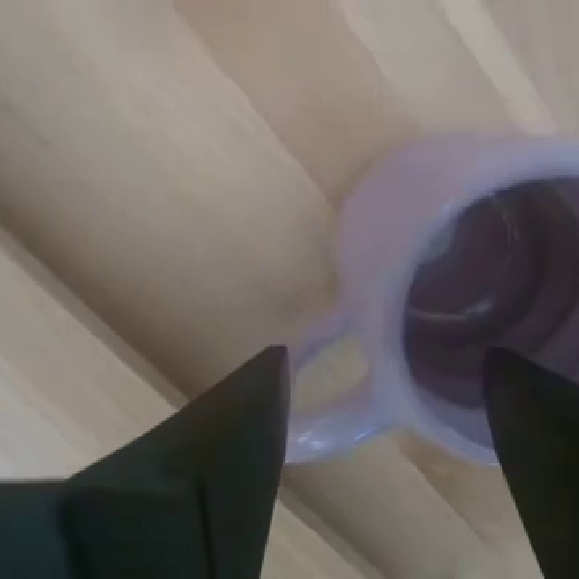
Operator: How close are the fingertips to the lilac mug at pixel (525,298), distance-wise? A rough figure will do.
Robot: 10 centimetres
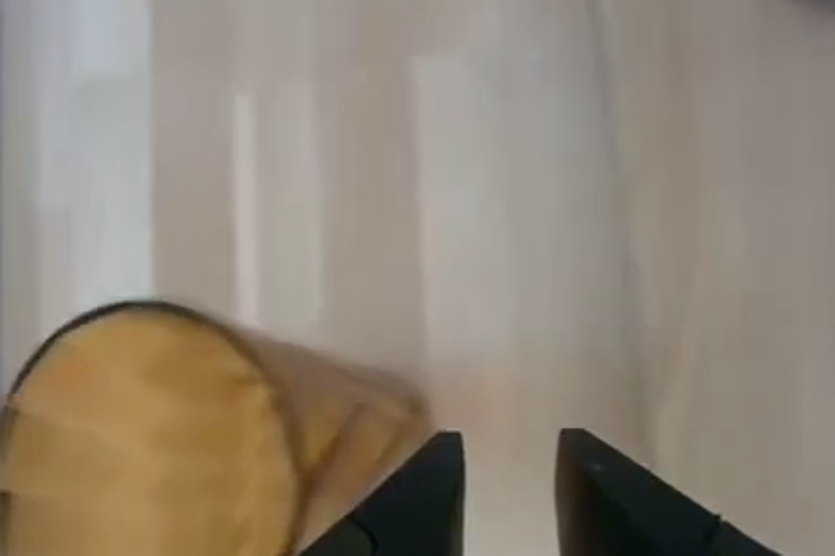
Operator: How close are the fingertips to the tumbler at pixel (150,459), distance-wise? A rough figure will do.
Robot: 12 centimetres
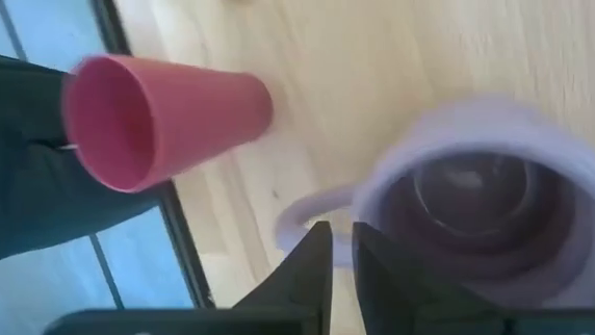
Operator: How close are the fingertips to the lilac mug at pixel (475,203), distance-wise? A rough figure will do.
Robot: 13 centimetres
